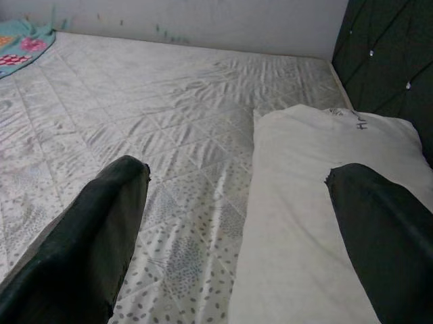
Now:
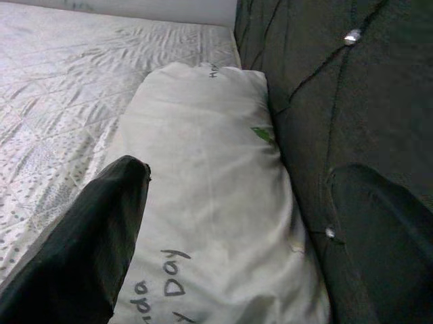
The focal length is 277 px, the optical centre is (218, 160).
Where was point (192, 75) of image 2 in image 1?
[335, 125]
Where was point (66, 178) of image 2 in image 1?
[192, 231]
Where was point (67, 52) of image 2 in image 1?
[172, 86]
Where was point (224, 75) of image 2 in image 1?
[374, 127]
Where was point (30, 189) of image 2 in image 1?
[158, 241]
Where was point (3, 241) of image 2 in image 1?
[141, 306]
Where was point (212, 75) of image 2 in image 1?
[361, 127]
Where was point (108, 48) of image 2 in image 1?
[209, 81]
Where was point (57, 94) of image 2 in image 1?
[168, 130]
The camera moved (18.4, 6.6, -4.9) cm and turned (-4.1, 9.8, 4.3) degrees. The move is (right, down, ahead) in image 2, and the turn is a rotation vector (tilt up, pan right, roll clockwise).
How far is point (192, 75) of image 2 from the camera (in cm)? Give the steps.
Same point in image 1: (335, 125)
Lens distortion: small
Without the rotation = (335, 125) rotated by (4.1, -9.8, -4.3) degrees = (280, 100)
Parallax in x = 280 - 192 = 88 px
Pixels from centre = 280 - 218 = 62 px
Depth = (focal length * move right - pixels from centre * move ahead) / parallax = (277 * 18.4 - 62 * (-4.9)) / 88 = (5096.8 - (-303.8)) / 88 = 5400.6 / 88 = 61.4 cm
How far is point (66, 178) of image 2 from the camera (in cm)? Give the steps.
Same point in image 1: (192, 231)
Lens distortion: small
Without the rotation = (192, 231) rotated by (4.1, -9.8, -4.3) degrees = (149, 216)
Parallax in x = 149 - 66 = 83 px
Pixels from centre = 149 - 218 = -69 px
Depth = (focal length * move right - pixels from centre * move ahead) / parallax = (277 * 18.4 - (-69) * (-4.9)) / 83 = (5096.8 - 338.1) / 83 = 4758.7 / 83 = 57.3 cm
